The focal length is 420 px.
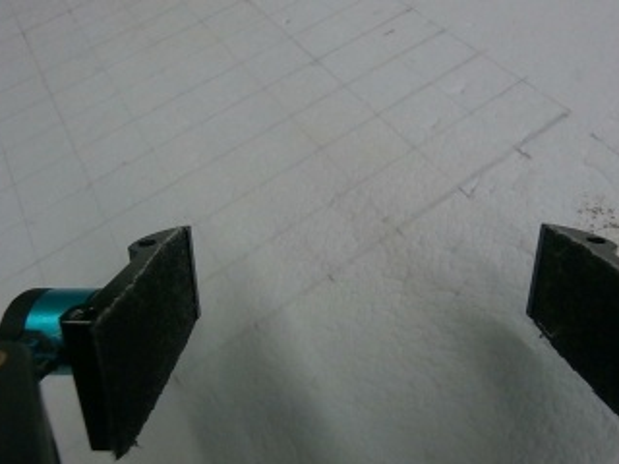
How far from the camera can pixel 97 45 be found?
0.629ft

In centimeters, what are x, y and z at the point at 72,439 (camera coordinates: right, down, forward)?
(-5.8, 5.1, 10.4)

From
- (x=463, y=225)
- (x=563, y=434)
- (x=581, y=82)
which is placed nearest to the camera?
(x=563, y=434)

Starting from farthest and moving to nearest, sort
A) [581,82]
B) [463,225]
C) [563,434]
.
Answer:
[581,82]
[463,225]
[563,434]

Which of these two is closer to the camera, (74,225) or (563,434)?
(563,434)

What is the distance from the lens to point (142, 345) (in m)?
0.073

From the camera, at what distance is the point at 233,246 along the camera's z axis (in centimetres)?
12.7

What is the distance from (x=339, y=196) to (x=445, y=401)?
0.065 m

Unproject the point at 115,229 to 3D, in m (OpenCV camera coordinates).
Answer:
(-0.063, -0.001, 0.137)

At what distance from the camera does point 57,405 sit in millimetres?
106

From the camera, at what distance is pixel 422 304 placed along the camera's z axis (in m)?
0.110

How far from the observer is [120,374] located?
0.218 ft

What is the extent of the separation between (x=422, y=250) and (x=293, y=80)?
8.5 cm

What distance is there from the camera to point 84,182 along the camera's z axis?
0.150 m

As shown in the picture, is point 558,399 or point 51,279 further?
point 51,279

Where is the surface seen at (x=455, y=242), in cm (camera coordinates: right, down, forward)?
(4.1, 0.3, 11.7)

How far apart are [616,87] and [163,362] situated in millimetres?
158

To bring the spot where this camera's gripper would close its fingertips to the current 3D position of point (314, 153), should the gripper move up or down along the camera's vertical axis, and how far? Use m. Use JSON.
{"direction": "up", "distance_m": 0.033}

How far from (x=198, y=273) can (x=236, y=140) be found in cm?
5.2

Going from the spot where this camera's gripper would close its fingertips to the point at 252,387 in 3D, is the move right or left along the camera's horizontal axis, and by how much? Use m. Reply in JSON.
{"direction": "left", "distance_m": 0.026}

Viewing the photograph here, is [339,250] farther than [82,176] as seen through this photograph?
No

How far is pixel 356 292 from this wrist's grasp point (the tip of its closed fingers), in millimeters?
10

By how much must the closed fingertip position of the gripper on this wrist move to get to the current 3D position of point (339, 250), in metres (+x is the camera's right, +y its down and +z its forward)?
(-0.003, -0.001, 0.009)

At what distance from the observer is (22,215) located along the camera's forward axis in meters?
0.146

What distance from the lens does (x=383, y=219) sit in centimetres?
12.4

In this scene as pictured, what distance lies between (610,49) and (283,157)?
0.121 meters

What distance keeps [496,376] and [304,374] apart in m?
0.046
